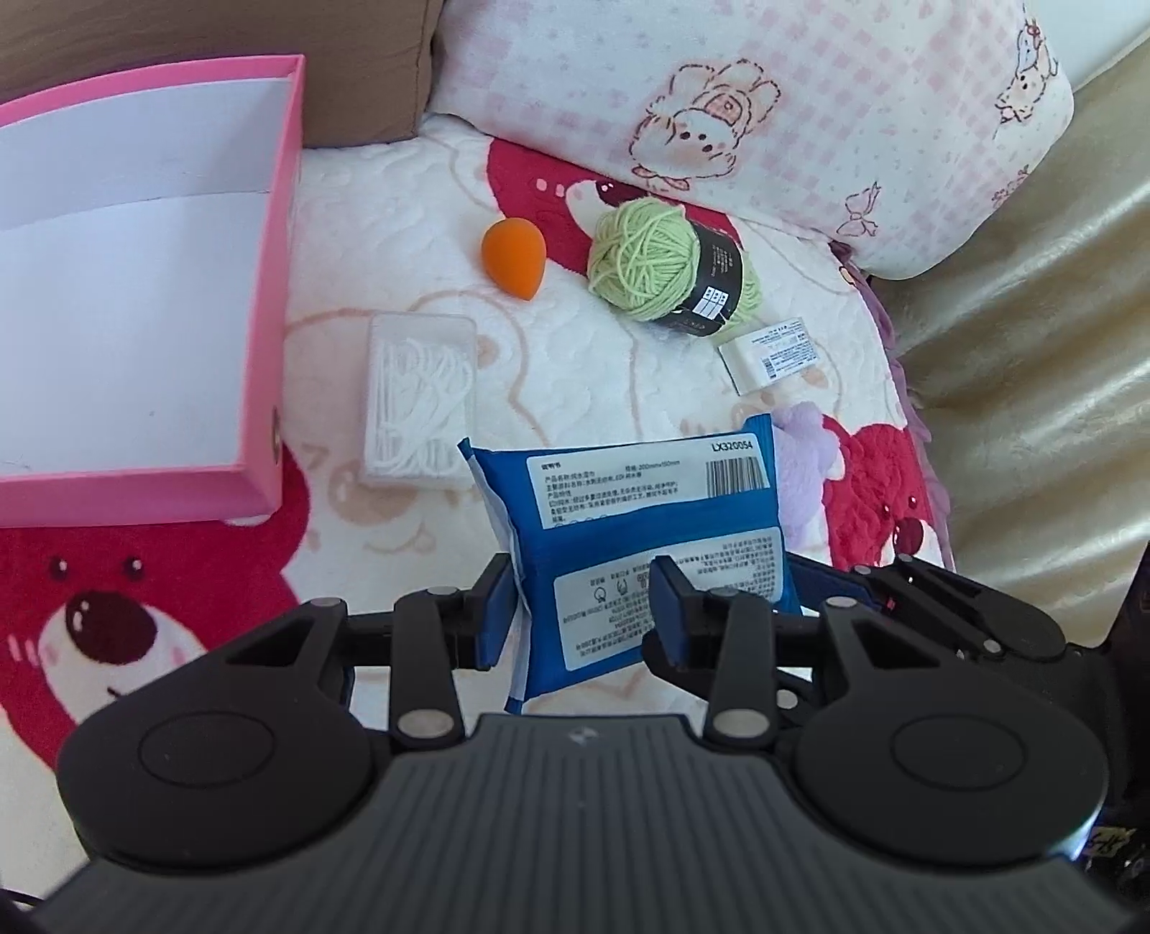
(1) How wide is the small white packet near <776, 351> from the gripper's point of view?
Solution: 4.0 cm
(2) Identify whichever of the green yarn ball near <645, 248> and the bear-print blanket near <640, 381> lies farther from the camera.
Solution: the bear-print blanket
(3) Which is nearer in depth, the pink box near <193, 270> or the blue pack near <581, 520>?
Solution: the blue pack
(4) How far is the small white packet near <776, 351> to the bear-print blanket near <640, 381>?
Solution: 12.0 cm
